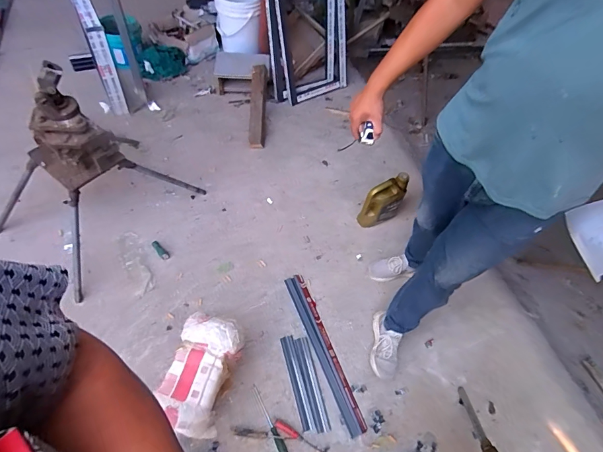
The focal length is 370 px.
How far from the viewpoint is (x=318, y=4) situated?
2.33 metres

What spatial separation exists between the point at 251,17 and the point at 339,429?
2.08 meters

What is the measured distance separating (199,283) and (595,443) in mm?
1536

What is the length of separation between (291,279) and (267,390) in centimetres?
43.8

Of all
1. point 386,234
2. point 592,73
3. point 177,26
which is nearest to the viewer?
point 592,73

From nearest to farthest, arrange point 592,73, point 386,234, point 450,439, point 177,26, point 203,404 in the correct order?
point 592,73
point 203,404
point 450,439
point 386,234
point 177,26

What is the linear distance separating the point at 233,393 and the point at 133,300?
1.729ft

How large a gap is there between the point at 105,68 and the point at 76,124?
67.3 centimetres

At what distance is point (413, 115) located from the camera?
2184mm

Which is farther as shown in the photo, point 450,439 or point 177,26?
point 177,26

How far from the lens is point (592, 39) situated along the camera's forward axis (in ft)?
1.86

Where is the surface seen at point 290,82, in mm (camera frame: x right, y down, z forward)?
(-61, -826, 2137)

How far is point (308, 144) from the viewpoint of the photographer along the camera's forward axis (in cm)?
199.3

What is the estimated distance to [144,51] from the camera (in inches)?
80.14

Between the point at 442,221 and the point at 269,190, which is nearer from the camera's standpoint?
the point at 442,221

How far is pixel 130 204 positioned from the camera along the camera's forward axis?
1645 mm

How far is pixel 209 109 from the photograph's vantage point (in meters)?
2.01

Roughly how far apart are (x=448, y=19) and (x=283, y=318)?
1122 mm

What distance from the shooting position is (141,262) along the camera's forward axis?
59.47 inches

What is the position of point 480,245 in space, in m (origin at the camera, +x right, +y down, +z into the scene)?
(0.462, 0.050, 0.953)

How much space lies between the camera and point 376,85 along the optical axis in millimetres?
908

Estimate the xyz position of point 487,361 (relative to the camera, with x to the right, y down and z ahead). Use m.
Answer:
(0.724, 0.527, 1.442)
